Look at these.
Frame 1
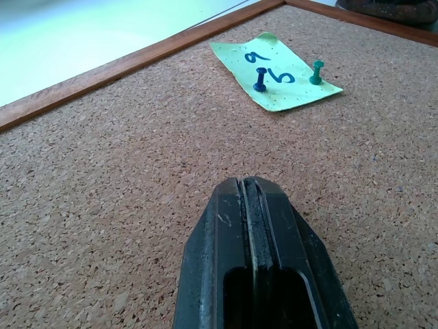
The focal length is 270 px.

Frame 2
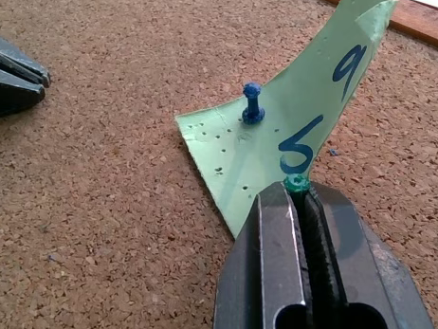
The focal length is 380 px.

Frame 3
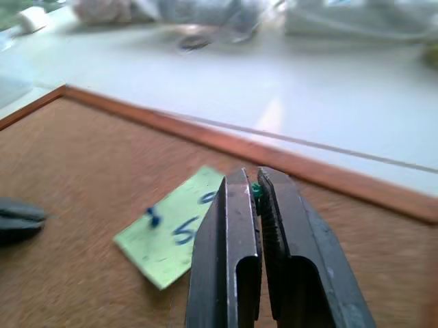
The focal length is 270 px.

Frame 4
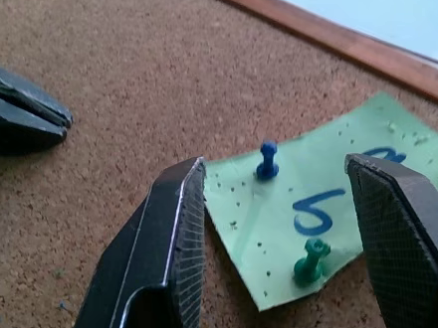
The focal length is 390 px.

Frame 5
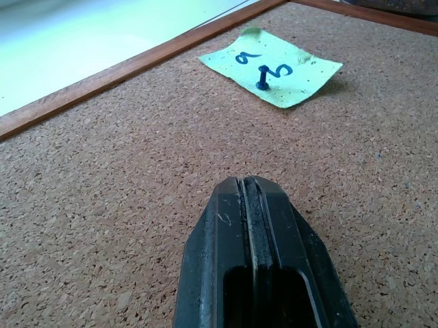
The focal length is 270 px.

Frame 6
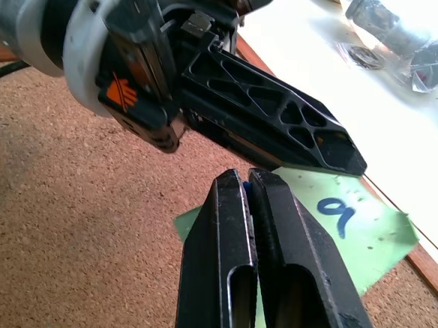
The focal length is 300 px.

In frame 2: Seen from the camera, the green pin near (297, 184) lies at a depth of 9.4 centimetres.
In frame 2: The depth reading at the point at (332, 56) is 10.9 centimetres.
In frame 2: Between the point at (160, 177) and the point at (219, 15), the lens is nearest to the point at (160, 177).
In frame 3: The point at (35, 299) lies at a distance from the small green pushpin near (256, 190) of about 13.8 centimetres.
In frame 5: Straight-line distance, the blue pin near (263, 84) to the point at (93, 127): 9.7 centimetres.
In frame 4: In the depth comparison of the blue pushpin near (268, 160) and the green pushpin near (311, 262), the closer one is the green pushpin.
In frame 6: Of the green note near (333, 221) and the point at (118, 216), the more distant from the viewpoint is the point at (118, 216).
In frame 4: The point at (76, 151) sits 14.6 centimetres from the camera.
